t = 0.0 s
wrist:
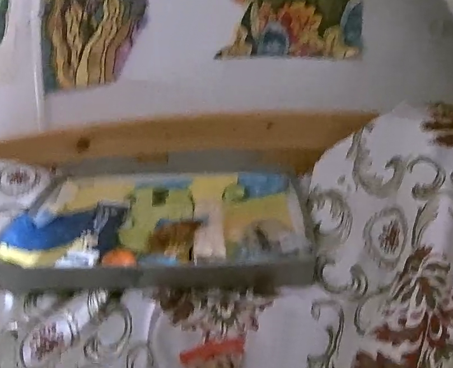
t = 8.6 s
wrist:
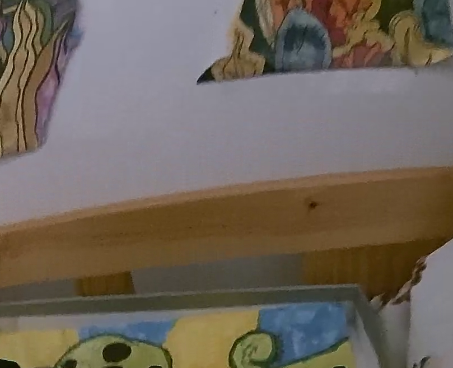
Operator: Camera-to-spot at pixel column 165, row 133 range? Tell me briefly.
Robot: Looks like 38.0 centimeters.
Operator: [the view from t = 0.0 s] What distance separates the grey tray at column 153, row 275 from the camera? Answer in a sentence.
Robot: It's 40.9 centimeters away.
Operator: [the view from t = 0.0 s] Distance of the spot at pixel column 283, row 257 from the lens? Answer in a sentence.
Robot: It's about 41.0 centimeters away.
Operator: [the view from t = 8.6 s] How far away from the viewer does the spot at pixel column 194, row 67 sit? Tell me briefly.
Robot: Around 37.0 centimeters.
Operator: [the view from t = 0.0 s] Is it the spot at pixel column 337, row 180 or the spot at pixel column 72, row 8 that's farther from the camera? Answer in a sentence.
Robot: My answer is the spot at pixel column 72, row 8.
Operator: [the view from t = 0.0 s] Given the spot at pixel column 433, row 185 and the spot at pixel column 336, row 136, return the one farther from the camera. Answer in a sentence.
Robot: The spot at pixel column 336, row 136 lies farther out.
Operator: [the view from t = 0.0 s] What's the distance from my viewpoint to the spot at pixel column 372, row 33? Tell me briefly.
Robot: Estimated at 65.1 centimeters.
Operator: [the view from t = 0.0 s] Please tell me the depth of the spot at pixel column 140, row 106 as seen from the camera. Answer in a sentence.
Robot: That's 68.7 centimeters.
